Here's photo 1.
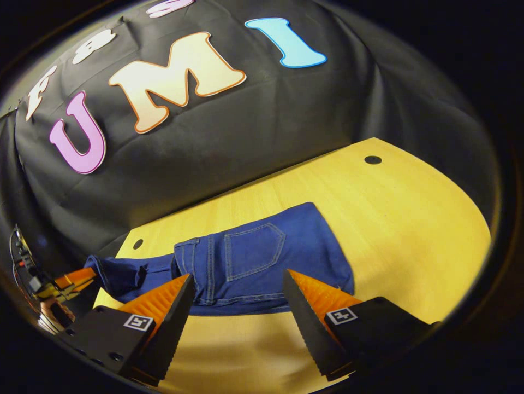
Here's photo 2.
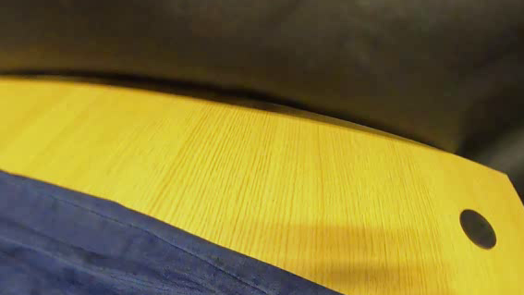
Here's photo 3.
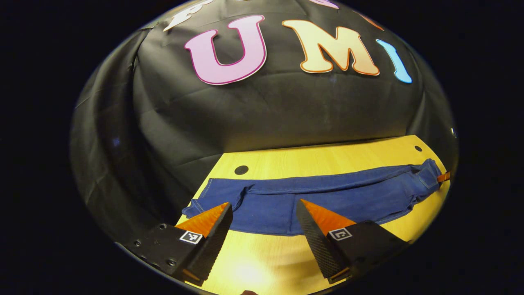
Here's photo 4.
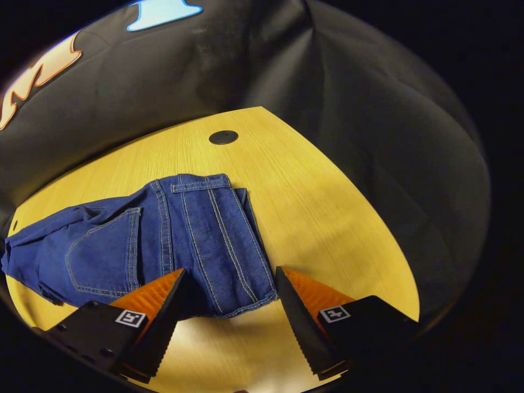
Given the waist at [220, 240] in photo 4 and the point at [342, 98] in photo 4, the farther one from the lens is the point at [342, 98] in photo 4.
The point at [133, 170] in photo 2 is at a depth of 23.8 cm.
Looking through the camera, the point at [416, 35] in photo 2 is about 28.1 cm away.
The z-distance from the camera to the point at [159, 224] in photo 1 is 53.4 cm.
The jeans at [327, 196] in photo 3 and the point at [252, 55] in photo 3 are 50.5 cm apart.
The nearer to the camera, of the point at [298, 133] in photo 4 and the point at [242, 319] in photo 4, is the point at [242, 319] in photo 4.
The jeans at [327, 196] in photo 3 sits 29.3 cm from the camera.
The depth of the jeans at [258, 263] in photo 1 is 28.4 cm.
